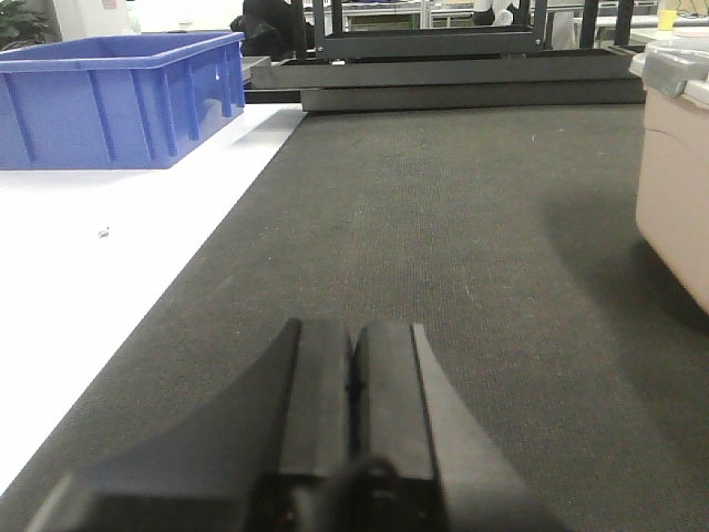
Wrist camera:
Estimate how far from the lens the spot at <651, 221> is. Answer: 424 millimetres
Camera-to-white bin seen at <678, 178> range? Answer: 373 millimetres
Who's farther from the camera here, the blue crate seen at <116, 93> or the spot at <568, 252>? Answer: The blue crate seen at <116, 93>
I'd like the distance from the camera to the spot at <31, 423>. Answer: 310 millimetres
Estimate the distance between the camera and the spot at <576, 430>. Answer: 281 millimetres
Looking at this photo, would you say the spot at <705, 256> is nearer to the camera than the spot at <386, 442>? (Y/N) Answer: N
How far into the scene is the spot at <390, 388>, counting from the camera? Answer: 88 millimetres
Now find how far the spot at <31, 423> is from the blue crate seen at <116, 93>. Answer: 559 millimetres
